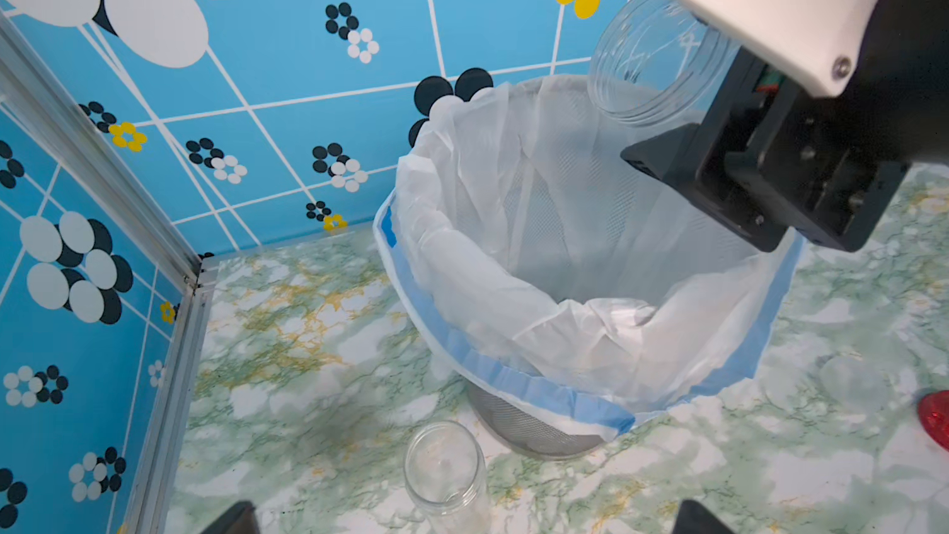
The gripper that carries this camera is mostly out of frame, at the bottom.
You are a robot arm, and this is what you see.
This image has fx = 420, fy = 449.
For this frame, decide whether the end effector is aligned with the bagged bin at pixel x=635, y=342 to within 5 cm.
no

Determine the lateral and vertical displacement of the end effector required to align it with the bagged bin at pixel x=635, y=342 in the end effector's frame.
To line the gripper up with the bagged bin at pixel x=635, y=342 in its own frame, it should move 91 mm to the right and 34 mm down.

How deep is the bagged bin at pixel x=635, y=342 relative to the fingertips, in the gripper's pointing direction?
The bagged bin at pixel x=635, y=342 lies ahead of the gripper tips, along the gripper axis, by 117 mm.

